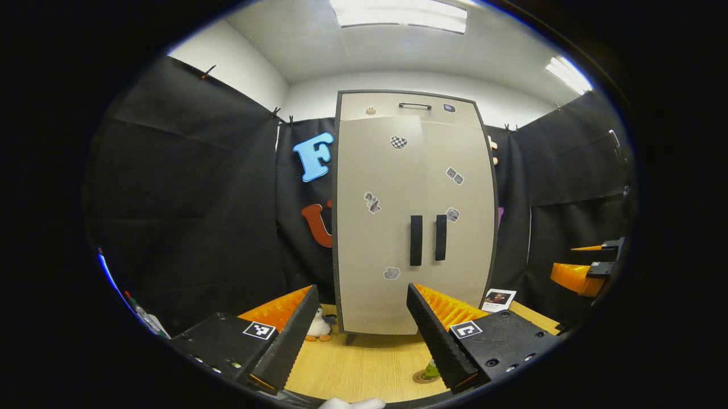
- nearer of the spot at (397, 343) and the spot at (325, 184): the spot at (397, 343)
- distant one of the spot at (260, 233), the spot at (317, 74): the spot at (317, 74)
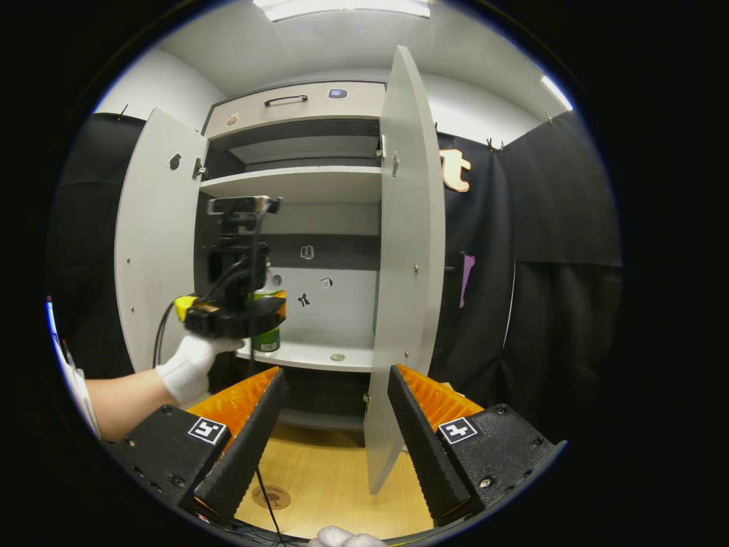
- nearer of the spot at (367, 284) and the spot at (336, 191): the spot at (336, 191)
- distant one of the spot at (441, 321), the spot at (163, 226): the spot at (441, 321)
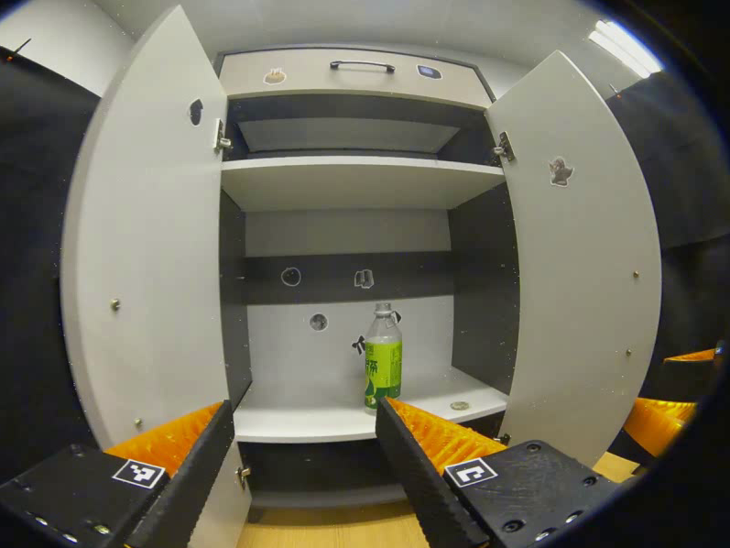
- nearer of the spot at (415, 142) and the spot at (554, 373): the spot at (554, 373)
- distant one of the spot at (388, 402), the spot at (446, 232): the spot at (446, 232)
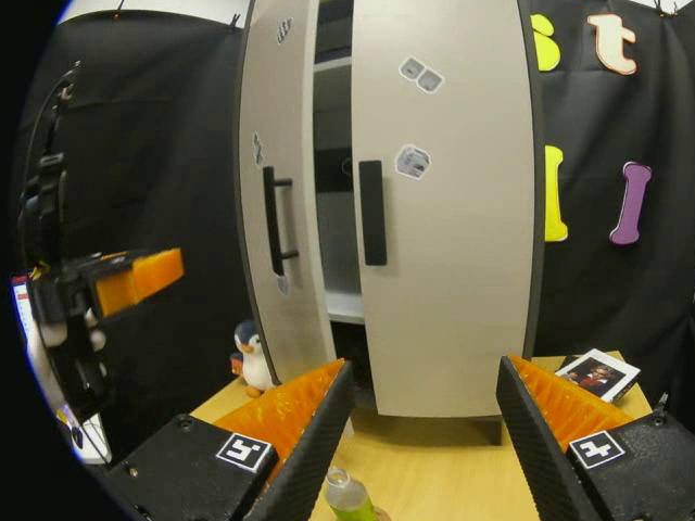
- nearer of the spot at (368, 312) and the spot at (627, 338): the spot at (368, 312)
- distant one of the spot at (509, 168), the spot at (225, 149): the spot at (225, 149)
